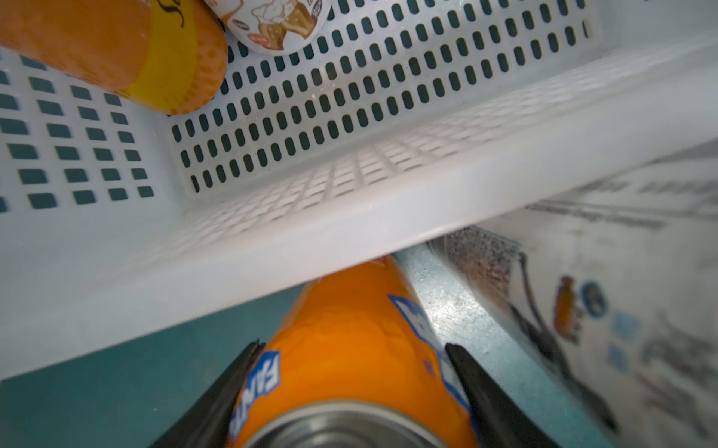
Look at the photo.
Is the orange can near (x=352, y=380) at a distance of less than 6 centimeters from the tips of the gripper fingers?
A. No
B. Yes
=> B.
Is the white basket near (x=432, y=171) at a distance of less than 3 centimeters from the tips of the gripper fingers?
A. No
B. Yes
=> A.
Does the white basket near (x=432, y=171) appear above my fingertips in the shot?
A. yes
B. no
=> A.
